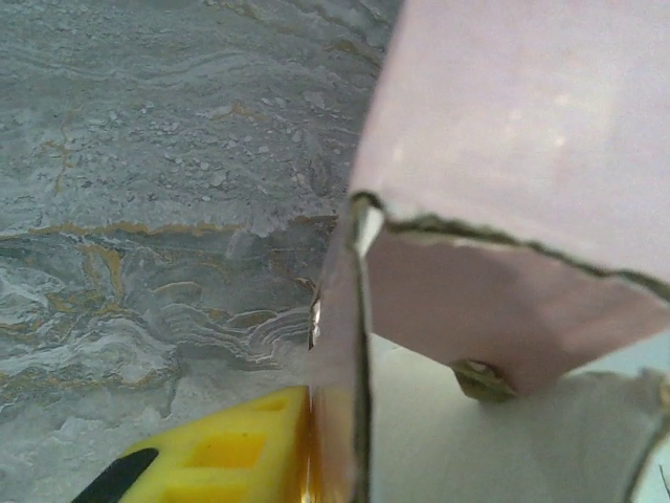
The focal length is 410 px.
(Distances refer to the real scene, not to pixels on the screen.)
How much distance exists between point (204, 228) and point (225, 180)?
0.021 meters

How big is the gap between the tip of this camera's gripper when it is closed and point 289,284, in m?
0.073

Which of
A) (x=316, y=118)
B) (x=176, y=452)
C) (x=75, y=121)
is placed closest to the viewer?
(x=176, y=452)

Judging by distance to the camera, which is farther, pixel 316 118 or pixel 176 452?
pixel 316 118

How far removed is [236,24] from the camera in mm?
179

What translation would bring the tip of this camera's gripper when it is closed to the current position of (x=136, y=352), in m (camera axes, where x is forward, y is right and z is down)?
(0.046, -0.071, -0.001)

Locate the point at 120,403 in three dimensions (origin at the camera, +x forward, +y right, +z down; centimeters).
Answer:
(13.4, -7.2, 5.0)

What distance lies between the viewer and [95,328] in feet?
0.451

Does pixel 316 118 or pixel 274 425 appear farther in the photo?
pixel 316 118

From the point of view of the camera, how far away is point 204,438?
0.067 m

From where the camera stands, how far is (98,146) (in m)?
0.151

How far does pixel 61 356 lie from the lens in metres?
0.133

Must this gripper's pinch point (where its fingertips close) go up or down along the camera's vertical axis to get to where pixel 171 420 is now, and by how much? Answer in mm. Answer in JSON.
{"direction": "down", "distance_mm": 22}

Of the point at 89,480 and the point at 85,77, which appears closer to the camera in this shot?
the point at 89,480

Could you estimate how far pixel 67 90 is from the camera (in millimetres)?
152

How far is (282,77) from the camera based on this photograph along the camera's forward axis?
0.589 ft

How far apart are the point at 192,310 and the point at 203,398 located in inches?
1.21

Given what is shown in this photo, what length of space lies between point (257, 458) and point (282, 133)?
135 millimetres

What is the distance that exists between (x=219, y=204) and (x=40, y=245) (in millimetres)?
61

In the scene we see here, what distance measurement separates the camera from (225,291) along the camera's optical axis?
15.2cm

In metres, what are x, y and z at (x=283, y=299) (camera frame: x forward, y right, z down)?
(0.158, -0.022, 0.018)

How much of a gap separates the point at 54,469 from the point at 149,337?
0.152 ft

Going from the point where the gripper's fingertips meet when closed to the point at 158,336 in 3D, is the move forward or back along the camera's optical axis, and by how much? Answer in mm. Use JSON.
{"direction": "forward", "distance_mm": 49}

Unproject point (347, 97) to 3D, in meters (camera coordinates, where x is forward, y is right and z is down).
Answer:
(0.187, 0.003, -0.070)

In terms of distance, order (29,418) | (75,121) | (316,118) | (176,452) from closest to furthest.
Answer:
(176,452) → (29,418) → (75,121) → (316,118)

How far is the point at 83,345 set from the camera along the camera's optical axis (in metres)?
0.135
